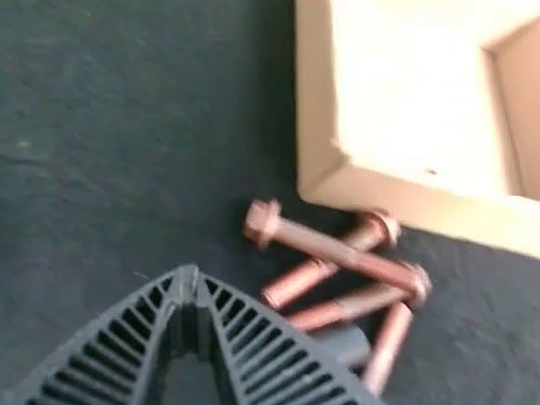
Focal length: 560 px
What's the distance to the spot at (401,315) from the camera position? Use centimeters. Approximately 24 centimeters.
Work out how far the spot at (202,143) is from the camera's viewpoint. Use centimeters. The depth is 24 centimeters.
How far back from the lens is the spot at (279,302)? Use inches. It's about 9 inches away.
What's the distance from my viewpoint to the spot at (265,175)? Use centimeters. Roughly 25 centimeters from the viewpoint.
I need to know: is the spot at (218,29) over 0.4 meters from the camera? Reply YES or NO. NO
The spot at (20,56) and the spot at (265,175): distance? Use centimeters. Somewhere around 11 centimeters.
